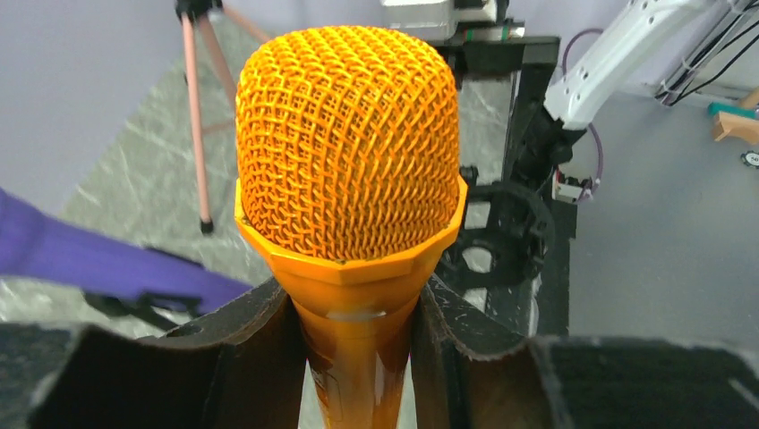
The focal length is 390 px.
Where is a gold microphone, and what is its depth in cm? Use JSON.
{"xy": [352, 187], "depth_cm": 6.8}
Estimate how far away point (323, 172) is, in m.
0.066
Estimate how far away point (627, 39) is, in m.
0.444
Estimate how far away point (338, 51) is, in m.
0.070
